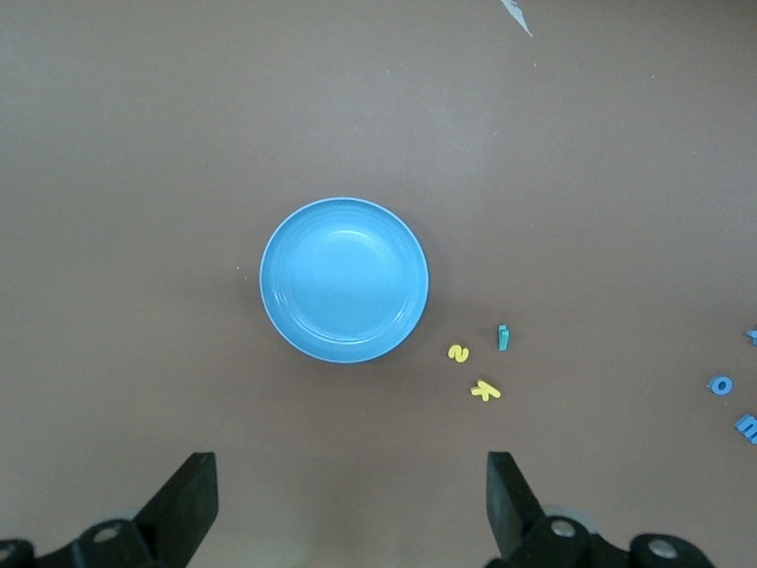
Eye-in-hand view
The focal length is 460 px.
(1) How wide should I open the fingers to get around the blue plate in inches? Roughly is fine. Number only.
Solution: 8
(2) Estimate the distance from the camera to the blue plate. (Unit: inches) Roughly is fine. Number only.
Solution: 22
